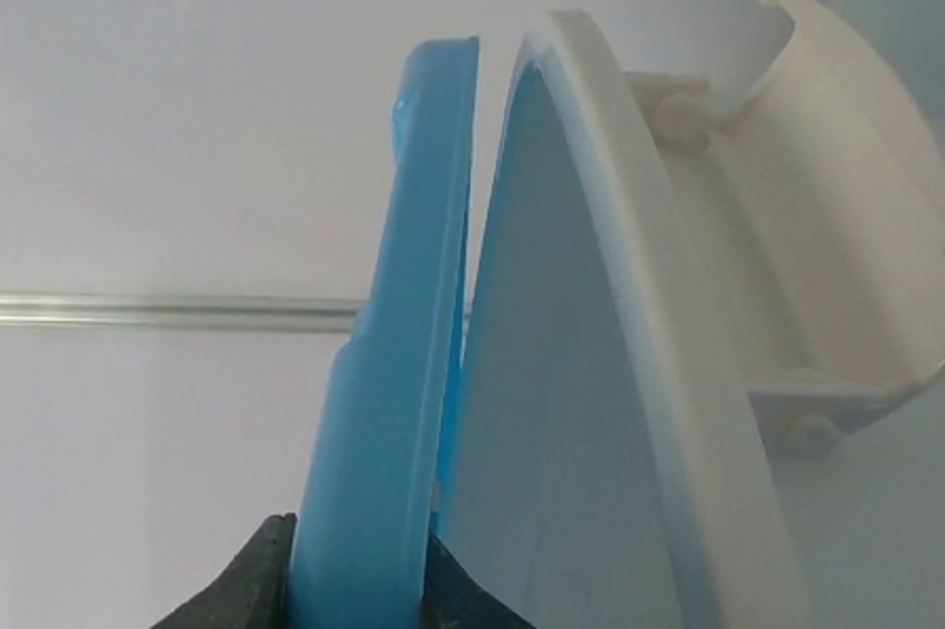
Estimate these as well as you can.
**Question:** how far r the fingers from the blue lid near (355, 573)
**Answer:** around 46 millimetres

